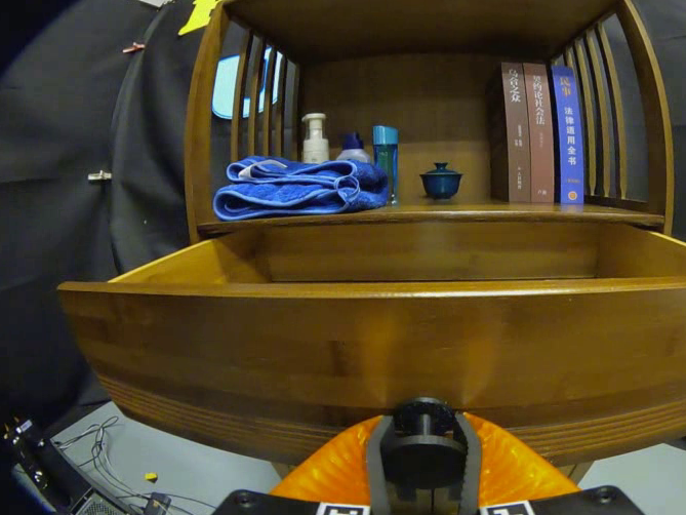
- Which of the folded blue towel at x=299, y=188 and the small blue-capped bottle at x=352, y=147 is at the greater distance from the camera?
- the small blue-capped bottle
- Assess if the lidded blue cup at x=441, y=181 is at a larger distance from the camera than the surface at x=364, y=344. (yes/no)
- yes
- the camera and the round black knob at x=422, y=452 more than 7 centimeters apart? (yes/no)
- yes
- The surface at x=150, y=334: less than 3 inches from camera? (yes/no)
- no
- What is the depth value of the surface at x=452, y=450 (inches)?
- 3.7 inches
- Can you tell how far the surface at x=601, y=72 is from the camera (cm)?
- 32.2 centimeters
